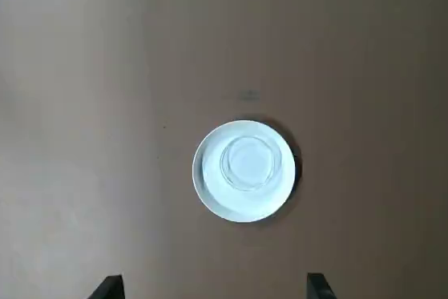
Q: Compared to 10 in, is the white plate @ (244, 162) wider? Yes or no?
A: No
